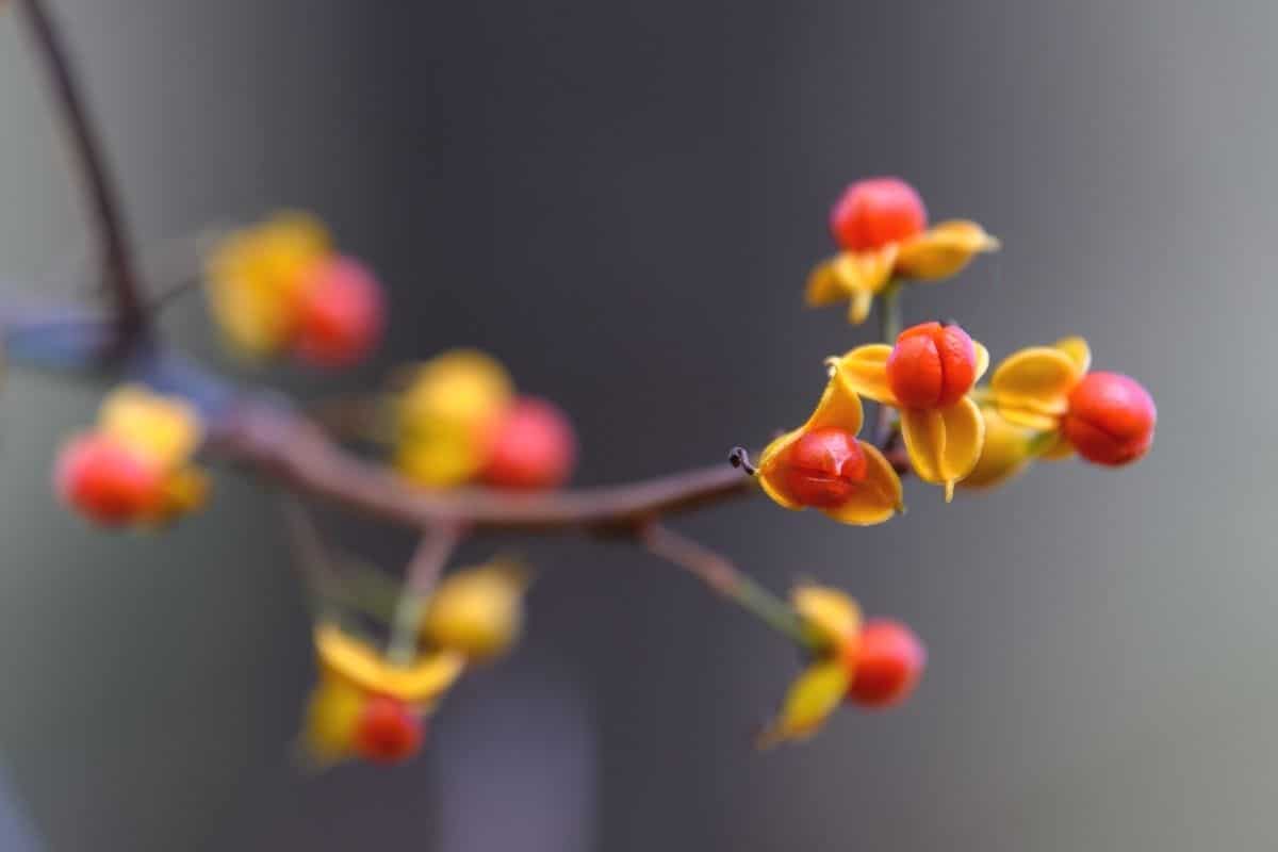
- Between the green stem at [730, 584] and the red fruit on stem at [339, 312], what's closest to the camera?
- The green stem.
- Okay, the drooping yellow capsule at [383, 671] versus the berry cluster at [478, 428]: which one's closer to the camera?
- The drooping yellow capsule.
